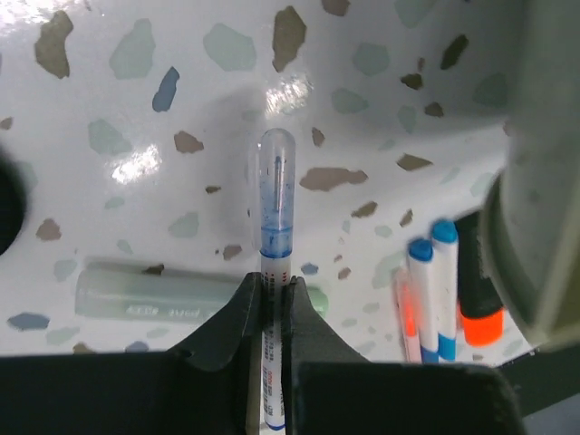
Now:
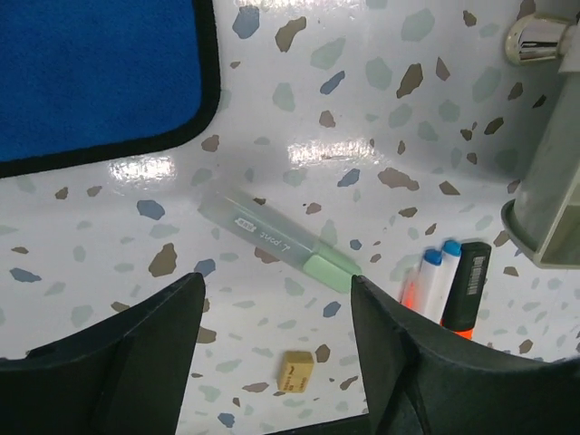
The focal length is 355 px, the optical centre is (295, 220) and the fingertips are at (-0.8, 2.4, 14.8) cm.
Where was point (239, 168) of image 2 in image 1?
[105, 244]
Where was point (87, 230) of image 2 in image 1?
out of view
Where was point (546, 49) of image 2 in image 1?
out of view
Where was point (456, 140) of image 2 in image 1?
[399, 95]
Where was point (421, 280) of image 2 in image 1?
[415, 279]
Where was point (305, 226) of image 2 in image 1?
[232, 274]
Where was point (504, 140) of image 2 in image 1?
[477, 65]
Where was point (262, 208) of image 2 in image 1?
[160, 280]
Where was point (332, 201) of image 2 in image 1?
[251, 235]
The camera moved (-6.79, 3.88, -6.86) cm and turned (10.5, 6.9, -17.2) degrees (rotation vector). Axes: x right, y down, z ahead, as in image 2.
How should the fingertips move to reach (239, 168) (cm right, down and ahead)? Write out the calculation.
Match in image 1: (105, 244)
Lens distortion: small
With the camera's turn undone = (105, 244) rotated by (-10.5, -6.9, 17.2) degrees = (34, 244)
Disparity in x = 34 - 239 = -205 px
Pixels from centre = 34 - 295 = -261 px
Depth = (focal length * move right - pixels from centre * move ahead) / disparity = (355 * (-6.79) - (-261) * (-6.86)) / (-205) = (-2410.45 - 1790.46) / (-205) = -4200.91 / (-205) = 20.5 cm
Right of the camera = (x - centre x) * depth / focal length = (239 - 295) * 20.5 / 355 = -3.2 cm
Down from the camera = (y - centre y) * depth / focal length = (168 - 220) * 20.5 / 355 = -3.0 cm
Offset = (right, down, depth) - fingertips = (-3.2, -3.0, 20.5) - (-0.8, 2.4, 14.8) = (-2.4, -5.4, 5.7) cm
Would the fingertips close on that exact spot? no
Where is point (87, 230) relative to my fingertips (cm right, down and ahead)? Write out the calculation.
Match in image 1: out of view, so can't triangulate
Estimated depth: about 20.4 cm
Right of the camera = (x - centre x) * depth / focal length = (87 - 295) * 20.4 / 355 = -12.0 cm
Down from the camera = (y - centre y) * depth / focal length = (230 - 220) * 20.4 / 355 = 0.6 cm
Offset = (right, down, depth) - fingertips = (-12.0, 0.6, 20.4) - (-0.8, 2.4, 14.8) = (-11.2, -1.8, 5.6) cm
Would the fingertips close on that exact spot? no
